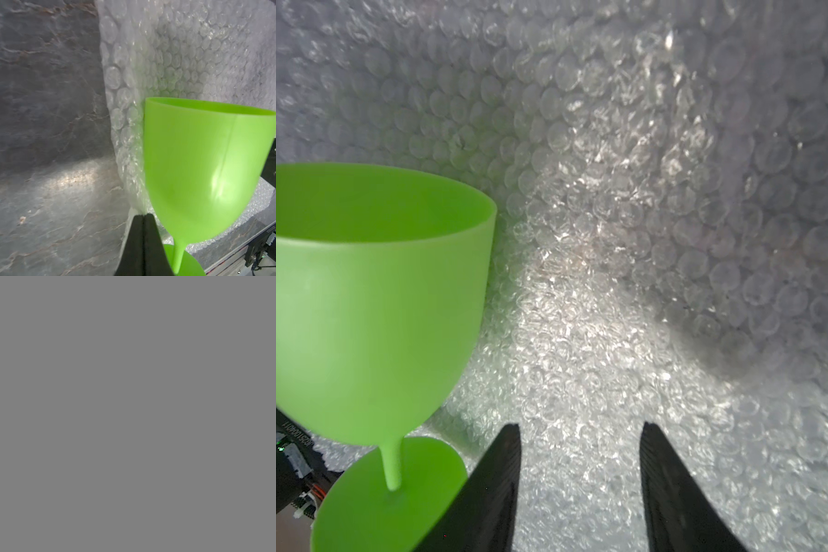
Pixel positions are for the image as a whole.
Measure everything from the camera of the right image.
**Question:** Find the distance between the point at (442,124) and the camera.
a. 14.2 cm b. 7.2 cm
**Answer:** a

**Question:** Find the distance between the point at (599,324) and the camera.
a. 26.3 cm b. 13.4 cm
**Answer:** b

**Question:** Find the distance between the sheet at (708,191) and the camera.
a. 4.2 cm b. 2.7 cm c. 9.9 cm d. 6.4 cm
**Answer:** c

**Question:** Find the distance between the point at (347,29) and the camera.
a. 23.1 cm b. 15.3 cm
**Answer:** b

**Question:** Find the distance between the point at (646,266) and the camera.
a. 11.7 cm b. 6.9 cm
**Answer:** a

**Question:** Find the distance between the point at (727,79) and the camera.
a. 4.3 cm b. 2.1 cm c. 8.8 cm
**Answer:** c

